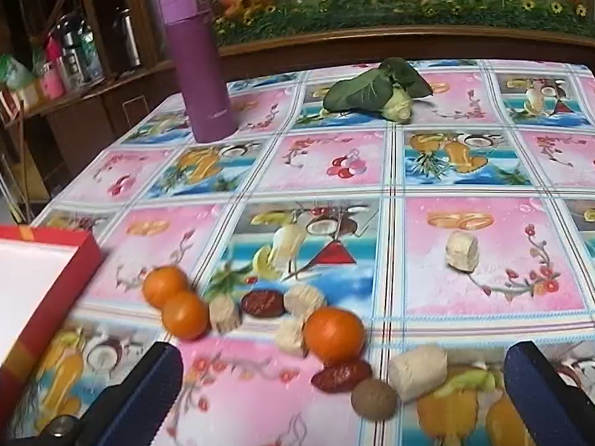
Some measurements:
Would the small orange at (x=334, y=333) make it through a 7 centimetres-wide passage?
Yes.
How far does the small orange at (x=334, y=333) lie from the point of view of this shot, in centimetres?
18.7 centimetres.
